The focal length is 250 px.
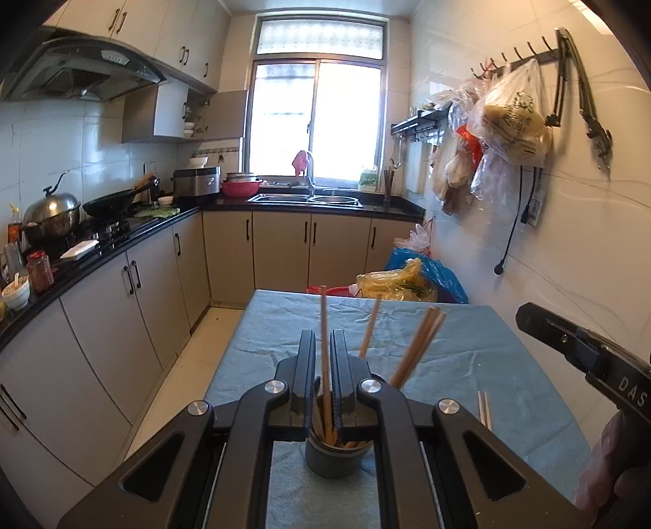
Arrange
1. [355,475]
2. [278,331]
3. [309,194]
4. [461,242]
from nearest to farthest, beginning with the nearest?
[355,475], [278,331], [461,242], [309,194]

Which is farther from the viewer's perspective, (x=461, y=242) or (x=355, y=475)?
(x=461, y=242)

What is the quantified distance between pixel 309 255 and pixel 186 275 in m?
0.79

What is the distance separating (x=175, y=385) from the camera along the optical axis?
1062 millimetres

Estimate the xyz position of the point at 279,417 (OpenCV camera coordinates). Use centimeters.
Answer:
(-1.4, 4.6, 6.9)

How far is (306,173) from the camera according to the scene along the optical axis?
5.990 feet

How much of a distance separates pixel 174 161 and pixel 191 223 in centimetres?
92.6

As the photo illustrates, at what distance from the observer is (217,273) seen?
165.7 centimetres

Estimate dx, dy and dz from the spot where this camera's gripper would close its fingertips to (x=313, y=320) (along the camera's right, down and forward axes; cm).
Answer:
(-2.0, 7.1, 42.1)

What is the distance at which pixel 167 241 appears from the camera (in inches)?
43.12

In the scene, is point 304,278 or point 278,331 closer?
point 278,331

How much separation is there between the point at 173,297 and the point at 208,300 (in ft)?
1.62

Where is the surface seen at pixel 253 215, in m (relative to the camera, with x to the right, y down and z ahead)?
(-0.433, -0.356, 1.482)

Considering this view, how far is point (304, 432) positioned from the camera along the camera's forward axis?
2.63 inches

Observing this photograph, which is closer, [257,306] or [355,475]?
[355,475]

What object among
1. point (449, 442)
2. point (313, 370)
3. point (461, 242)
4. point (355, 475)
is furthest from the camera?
point (461, 242)

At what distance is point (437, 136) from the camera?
1159 mm

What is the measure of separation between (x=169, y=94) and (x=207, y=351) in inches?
65.32

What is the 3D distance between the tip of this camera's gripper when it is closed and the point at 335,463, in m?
0.18

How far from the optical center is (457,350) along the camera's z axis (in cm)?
47.5

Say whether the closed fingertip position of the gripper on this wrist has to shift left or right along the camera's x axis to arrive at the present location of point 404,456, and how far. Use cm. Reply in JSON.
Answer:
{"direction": "right", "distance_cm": 2.1}

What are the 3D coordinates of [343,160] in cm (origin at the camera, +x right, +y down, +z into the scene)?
(16.7, -93.5, 193.9)

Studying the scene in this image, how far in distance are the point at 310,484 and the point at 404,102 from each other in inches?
89.48

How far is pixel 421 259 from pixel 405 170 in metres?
1.04

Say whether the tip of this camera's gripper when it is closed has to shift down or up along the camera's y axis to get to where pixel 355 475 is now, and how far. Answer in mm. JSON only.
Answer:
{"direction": "down", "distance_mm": 223}

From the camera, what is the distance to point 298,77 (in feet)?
5.44

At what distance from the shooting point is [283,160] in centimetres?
197.8
